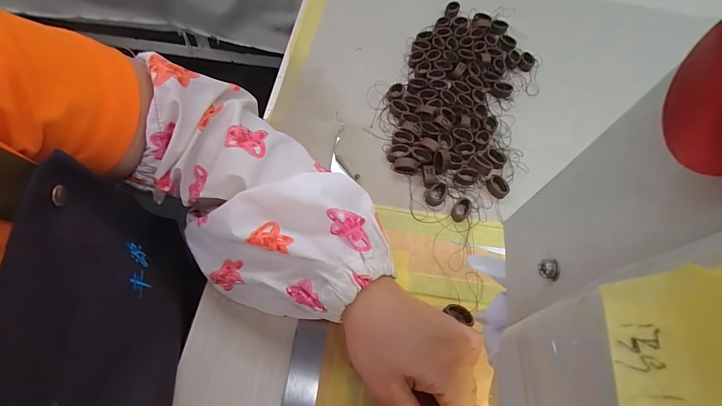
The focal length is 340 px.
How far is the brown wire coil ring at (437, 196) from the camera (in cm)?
30.1
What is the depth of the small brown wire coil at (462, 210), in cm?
29.5
